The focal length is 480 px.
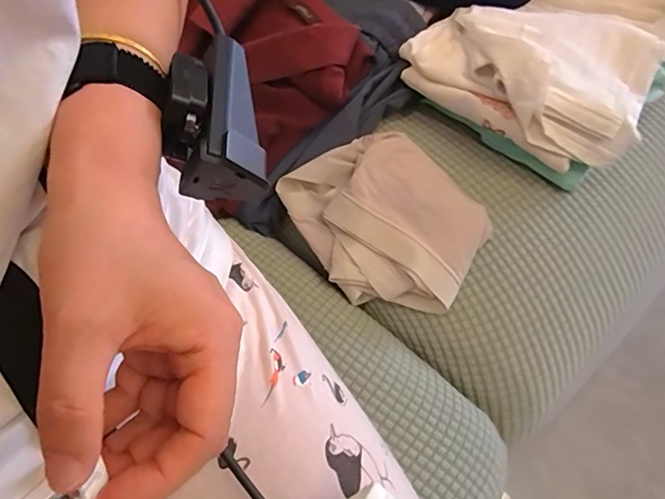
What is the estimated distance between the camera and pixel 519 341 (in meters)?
0.41

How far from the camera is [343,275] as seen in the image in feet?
1.35

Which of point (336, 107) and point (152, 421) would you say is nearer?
point (152, 421)

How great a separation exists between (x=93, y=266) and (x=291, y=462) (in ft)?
0.55

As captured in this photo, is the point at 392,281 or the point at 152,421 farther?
the point at 392,281

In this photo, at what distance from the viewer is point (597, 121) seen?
0.39 meters

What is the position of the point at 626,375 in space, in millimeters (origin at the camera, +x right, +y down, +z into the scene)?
(503, 218, 874)

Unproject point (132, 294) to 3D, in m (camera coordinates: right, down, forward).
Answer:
(-0.066, 0.015, 0.153)

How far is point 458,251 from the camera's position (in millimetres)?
401

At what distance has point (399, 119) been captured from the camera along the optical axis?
46.6 cm

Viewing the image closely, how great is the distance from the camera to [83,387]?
0.14 metres

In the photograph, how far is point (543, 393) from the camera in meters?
0.41

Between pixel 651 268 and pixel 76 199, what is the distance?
495mm

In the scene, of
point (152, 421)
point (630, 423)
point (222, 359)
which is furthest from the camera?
point (630, 423)

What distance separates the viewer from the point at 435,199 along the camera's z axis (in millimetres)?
408

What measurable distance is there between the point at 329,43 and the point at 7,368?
353mm

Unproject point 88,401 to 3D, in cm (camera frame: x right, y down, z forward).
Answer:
(-7.4, 4.6, 14.0)

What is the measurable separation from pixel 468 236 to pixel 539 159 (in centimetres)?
9.1

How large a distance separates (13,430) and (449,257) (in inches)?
12.48

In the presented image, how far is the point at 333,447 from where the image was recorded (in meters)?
0.27

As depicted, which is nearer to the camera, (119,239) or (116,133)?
(119,239)

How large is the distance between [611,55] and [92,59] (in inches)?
16.00

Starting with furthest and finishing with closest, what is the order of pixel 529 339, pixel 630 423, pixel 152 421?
pixel 630 423
pixel 529 339
pixel 152 421
